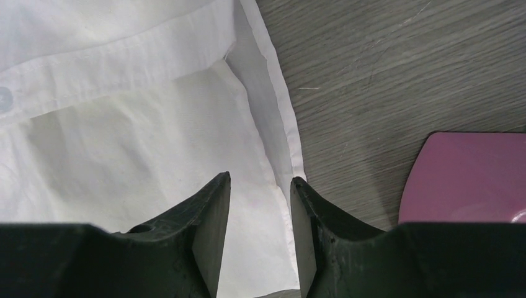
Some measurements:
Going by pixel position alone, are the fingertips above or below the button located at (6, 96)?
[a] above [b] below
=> b
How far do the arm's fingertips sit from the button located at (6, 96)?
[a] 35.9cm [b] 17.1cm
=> b
